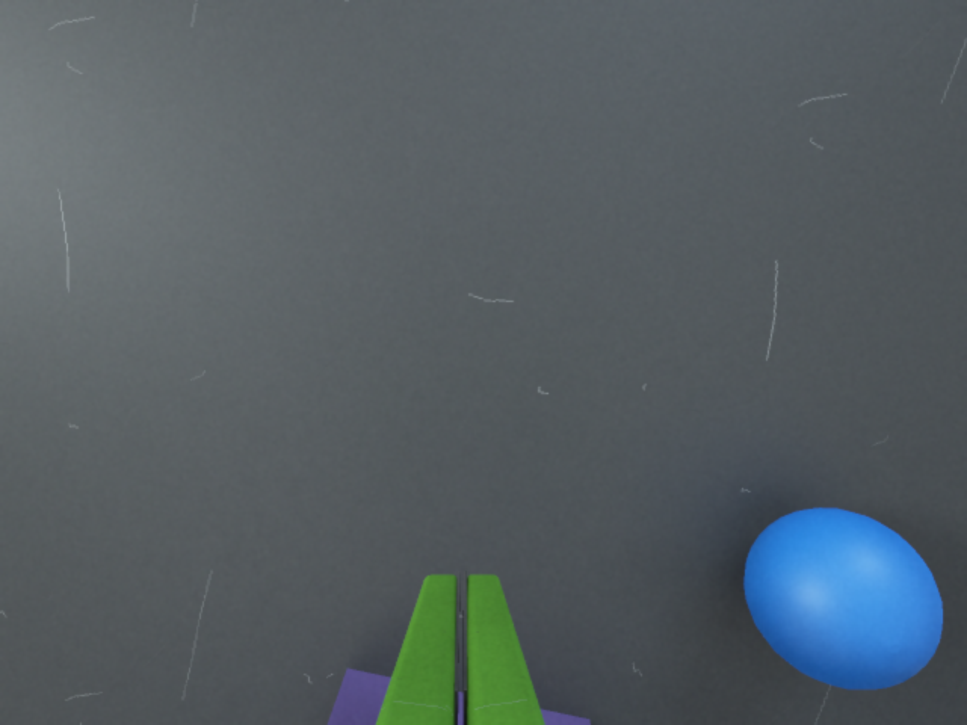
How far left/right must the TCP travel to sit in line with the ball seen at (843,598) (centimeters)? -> right by 8.6 cm
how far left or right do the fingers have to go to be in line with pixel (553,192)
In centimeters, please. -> right by 2.5 cm
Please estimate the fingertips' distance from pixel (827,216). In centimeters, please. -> 13.4 cm
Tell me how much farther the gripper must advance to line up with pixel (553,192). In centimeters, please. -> 3.9 cm
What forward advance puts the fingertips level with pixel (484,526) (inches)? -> 1.5 in
